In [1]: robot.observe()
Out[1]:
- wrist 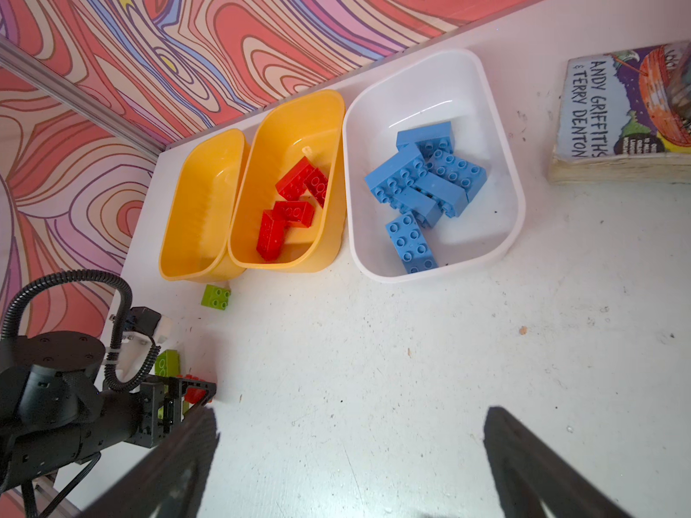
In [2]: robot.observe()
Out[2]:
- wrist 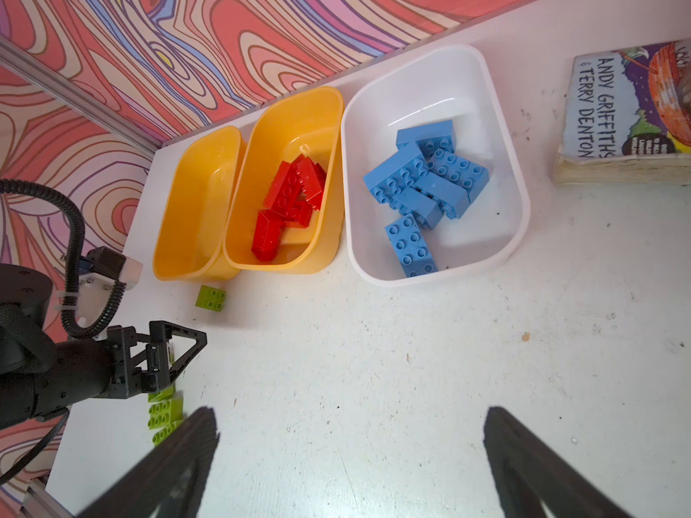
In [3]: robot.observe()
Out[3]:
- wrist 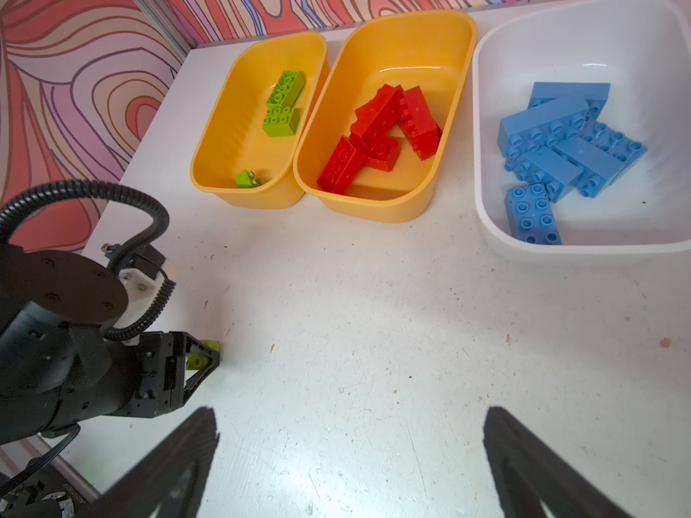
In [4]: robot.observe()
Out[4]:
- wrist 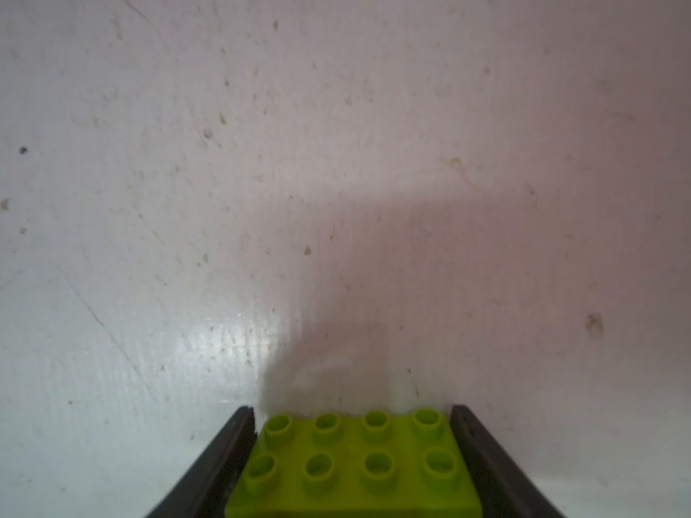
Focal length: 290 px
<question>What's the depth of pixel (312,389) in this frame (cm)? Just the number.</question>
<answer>10.2</answer>
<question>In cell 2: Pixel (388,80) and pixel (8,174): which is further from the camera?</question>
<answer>pixel (8,174)</answer>
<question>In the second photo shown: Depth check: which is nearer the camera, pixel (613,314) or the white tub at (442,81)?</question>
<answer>pixel (613,314)</answer>
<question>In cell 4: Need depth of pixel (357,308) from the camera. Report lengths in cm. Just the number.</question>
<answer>9.5</answer>
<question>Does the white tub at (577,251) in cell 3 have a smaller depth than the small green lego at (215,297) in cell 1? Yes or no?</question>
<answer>Yes</answer>
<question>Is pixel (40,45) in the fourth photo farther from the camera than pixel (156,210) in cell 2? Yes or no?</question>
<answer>No</answer>
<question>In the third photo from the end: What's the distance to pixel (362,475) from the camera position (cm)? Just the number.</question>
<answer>29.0</answer>
